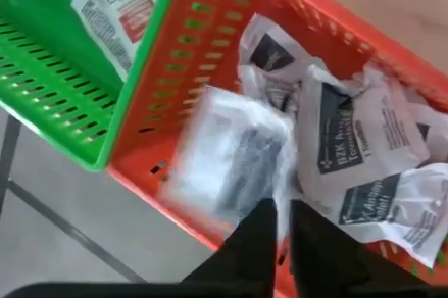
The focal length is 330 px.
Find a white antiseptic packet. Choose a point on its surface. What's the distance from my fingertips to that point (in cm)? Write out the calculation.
Where the fingertips would meet: at (288, 216), depth: about 11.0 cm
White antiseptic packet: at (232, 170), depth: about 12.5 cm
Forward = object depth - fingertip depth = 12.5 - 11.0 = 1.5 cm
Right of the fingertips: about -2.0 cm
Down from the fingertips: about -1.5 cm
Straight-line distance = sqrt(forward^2 + right^2 + down^2) = sqrt(1.5^2 + (-2.0)^2 + (-1.5)^2) = 2.9 cm
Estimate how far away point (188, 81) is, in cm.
15.5
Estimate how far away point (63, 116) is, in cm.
16.5
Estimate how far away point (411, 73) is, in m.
0.105
